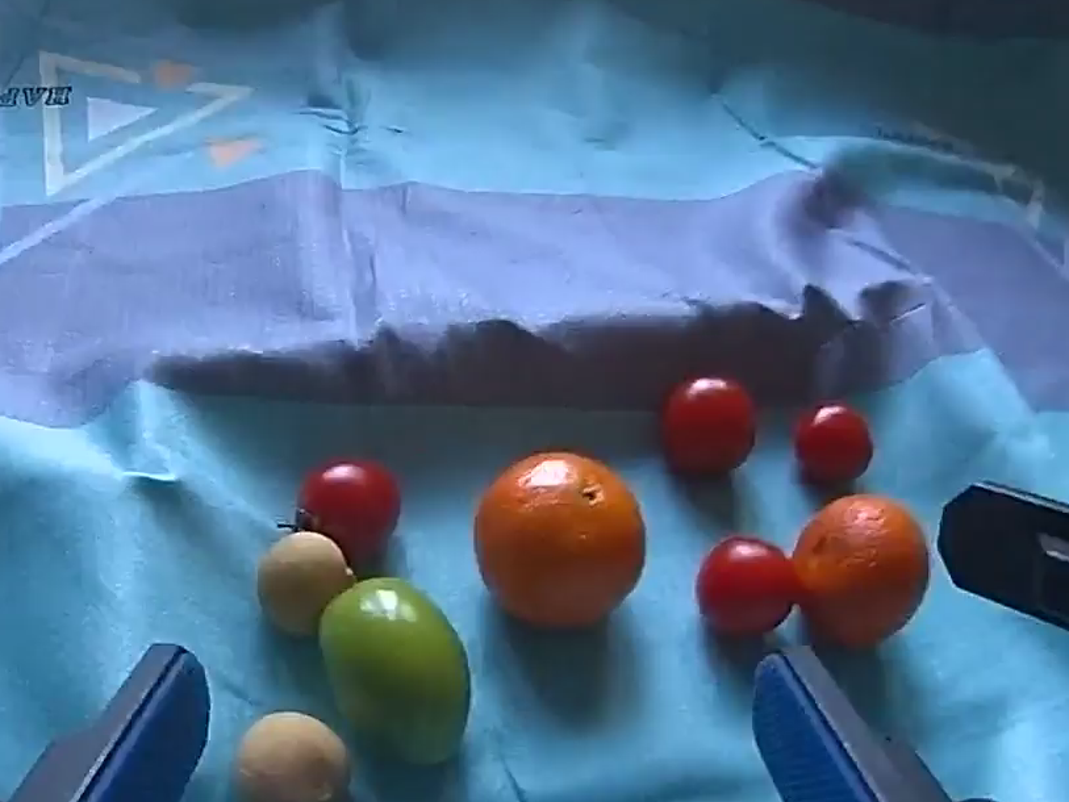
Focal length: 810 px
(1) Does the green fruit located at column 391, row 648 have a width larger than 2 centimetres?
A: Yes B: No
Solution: A
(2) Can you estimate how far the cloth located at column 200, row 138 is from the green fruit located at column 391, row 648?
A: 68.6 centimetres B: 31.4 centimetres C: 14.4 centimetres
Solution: B
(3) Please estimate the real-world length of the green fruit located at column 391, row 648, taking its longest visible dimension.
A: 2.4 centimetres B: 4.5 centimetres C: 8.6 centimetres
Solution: B
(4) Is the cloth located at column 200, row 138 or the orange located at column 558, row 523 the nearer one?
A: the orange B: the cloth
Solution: A
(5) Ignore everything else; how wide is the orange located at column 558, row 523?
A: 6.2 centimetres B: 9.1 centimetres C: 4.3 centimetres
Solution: C
